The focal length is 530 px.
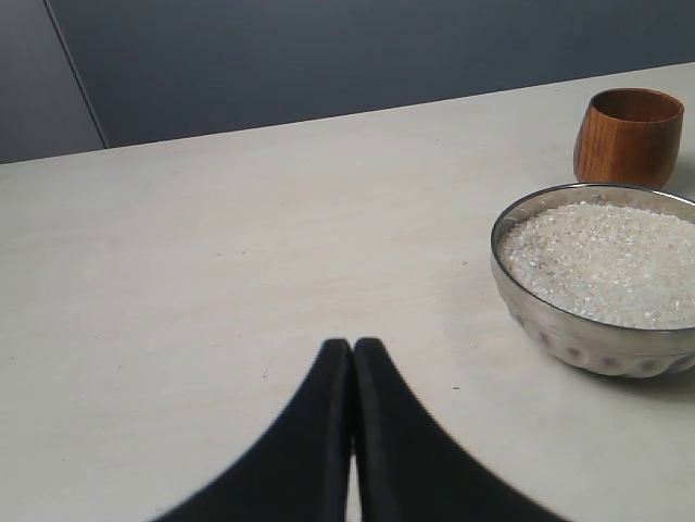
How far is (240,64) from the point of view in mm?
856

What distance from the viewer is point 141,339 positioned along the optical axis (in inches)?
15.05

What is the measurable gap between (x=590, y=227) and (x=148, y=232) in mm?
373

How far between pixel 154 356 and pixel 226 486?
32.9 centimetres

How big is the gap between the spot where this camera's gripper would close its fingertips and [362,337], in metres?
0.242

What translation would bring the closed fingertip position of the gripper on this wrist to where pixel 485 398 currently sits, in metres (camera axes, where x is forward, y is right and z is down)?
(0.191, 0.079, 0.061)

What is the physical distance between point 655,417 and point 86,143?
2.919 feet

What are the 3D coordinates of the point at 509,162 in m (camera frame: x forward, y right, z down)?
(0.534, 0.164, -0.074)

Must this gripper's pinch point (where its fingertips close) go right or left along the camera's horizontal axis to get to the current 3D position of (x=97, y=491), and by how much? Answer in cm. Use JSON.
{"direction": "left", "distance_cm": 13.5}

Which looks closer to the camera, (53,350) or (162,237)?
(53,350)

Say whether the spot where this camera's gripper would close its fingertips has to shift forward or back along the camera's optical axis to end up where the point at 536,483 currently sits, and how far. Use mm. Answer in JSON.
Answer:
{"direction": "forward", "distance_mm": 148}

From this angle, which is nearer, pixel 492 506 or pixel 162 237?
pixel 492 506

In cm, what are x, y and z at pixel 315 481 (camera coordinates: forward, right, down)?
(6.6, -0.4, 3.0)

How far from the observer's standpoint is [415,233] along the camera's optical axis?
1.481ft

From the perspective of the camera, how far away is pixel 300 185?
0.541 meters

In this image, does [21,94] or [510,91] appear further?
[21,94]

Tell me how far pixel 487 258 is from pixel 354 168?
19.7 cm

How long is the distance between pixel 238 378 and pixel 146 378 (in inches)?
2.45

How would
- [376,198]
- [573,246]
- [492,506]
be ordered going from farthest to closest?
[376,198]
[573,246]
[492,506]

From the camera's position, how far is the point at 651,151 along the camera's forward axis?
15.97 inches

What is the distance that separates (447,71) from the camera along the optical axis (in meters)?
0.892

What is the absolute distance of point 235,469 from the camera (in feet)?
0.229

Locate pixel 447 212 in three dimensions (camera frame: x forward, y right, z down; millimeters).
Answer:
(472, 90, -21)

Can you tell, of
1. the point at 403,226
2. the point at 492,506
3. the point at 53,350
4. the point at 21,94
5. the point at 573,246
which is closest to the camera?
the point at 492,506

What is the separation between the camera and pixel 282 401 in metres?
0.324

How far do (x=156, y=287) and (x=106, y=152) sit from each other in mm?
307

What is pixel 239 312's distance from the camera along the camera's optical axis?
39.4 centimetres
